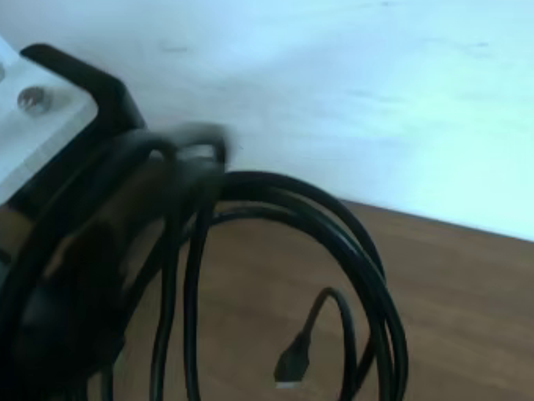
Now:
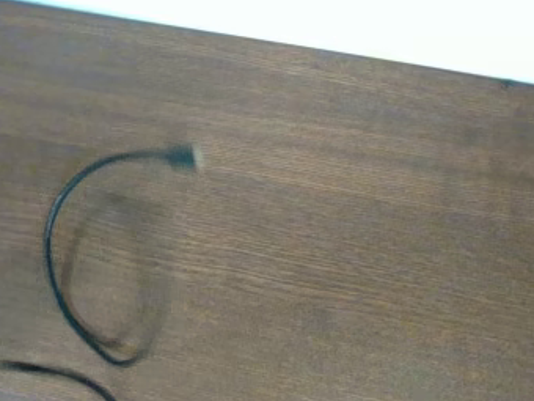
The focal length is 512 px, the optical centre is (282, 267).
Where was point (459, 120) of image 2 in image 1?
out of view
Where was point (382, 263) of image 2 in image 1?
out of view
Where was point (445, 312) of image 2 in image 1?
out of view
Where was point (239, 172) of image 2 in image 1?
out of view
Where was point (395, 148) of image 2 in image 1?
out of view
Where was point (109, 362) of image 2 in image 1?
out of view
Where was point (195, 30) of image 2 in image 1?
out of view
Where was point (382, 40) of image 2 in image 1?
out of view
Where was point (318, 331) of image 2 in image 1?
out of view
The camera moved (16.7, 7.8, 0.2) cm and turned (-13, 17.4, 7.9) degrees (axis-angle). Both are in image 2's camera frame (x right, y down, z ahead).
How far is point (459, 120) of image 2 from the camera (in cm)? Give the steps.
In image 1: out of view, so can't triangulate
Depth by eye ≈ 47.3 cm
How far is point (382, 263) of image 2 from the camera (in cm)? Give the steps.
In image 1: out of view, so can't triangulate
Depth by eye ≈ 43.2 cm
